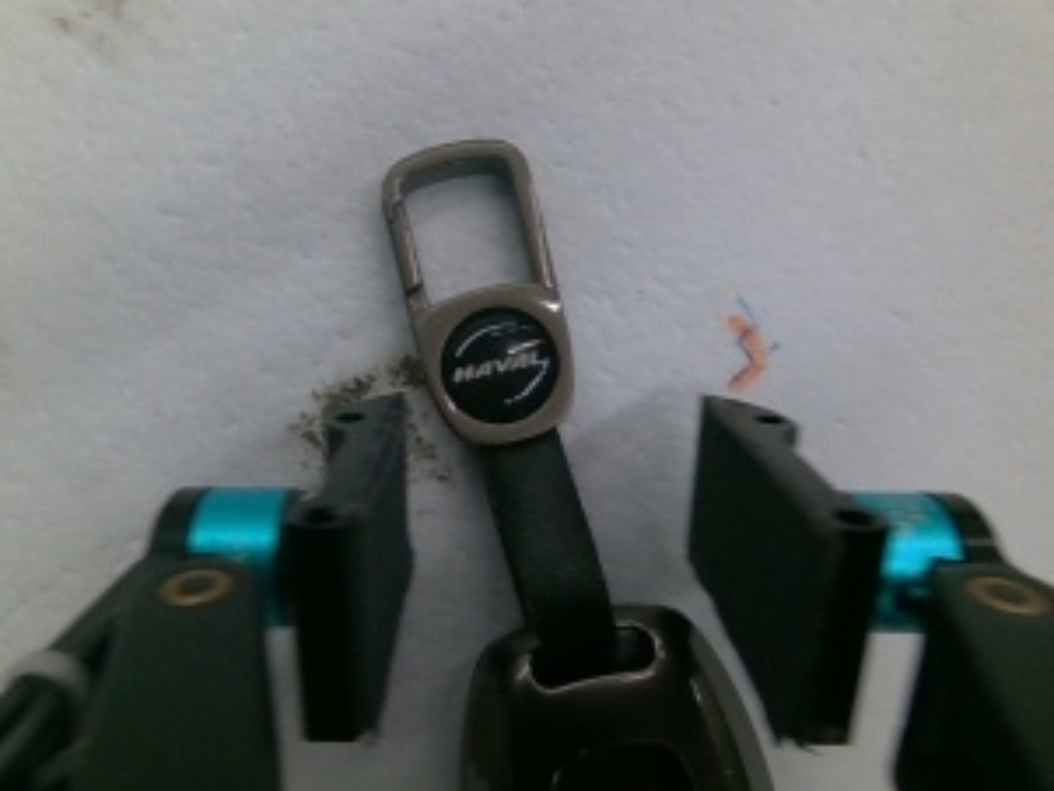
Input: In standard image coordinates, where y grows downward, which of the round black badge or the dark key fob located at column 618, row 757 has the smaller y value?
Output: the round black badge
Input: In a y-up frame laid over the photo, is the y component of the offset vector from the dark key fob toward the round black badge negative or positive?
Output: positive
